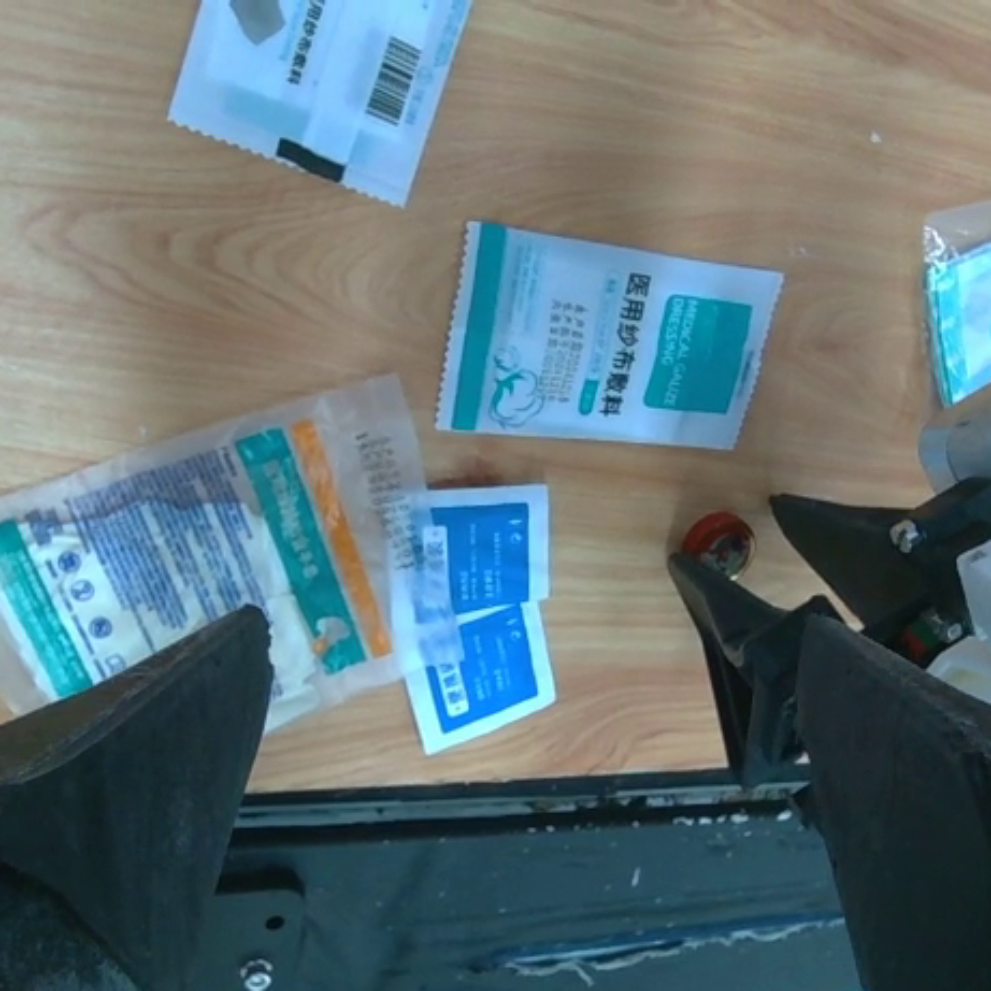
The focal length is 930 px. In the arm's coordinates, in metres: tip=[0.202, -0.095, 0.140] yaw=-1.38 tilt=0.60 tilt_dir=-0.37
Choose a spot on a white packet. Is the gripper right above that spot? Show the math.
White packet: pixel (605, 345)
Spot straight below the gripper: (371, 420)
Offset right in the picture: about 0.070 m
Offset up in the picture: about 0.017 m
Picture right, in the arm's axes = (cos(yaw), sin(yaw)) = (cos(-1.38), sin(-1.38)) = (0.190, -0.982)
Picture up, in the arm's axes = (-sin(yaw), cos(yaw)) = (0.982, 0.190)
Move = offset right * picture right + offset up * picture up = 0.070 * (0.190, -0.982) + 0.017 * (0.982, 0.190) = (0.030, -0.066) m
New position = tip + move = (0.202, -0.095) + (0.030, -0.066) = (0.232, -0.161) m
Length of the move = sqrt(0.030^2 + (-0.066)^2) = 0.072 m
Lined up (within 0.02 m)? 0.072 >= 0.02, so no
